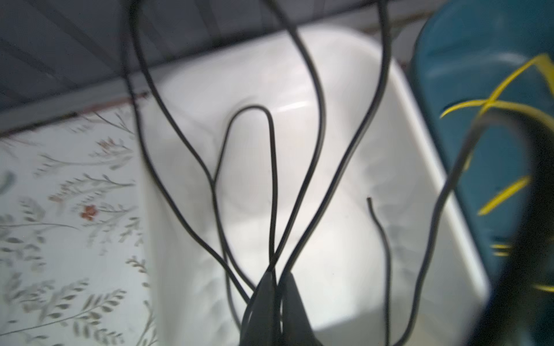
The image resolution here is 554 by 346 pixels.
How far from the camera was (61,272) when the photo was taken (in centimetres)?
16.9

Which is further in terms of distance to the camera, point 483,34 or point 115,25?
point 115,25

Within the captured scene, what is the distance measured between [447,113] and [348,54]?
0.354 feet

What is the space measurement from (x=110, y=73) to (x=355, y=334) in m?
0.335

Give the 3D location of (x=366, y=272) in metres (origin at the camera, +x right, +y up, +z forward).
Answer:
(0.071, -0.074, 0.155)

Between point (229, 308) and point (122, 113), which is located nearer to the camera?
point (229, 308)

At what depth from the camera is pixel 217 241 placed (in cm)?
16.4

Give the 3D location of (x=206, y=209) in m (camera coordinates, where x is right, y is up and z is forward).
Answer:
(-0.061, -0.029, 0.169)

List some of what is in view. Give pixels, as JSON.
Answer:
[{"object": "white bin", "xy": [374, 135]}, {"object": "cables", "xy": [275, 180]}]

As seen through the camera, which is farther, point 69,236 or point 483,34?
point 69,236

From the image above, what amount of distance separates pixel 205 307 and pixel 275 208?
95 mm

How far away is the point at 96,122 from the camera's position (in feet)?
0.619

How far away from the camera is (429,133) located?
11.3 centimetres

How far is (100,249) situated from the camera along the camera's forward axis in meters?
0.171

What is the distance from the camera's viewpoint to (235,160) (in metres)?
0.171

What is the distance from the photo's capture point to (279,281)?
97 mm

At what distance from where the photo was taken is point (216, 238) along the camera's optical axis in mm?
165

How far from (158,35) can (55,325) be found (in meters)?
0.257
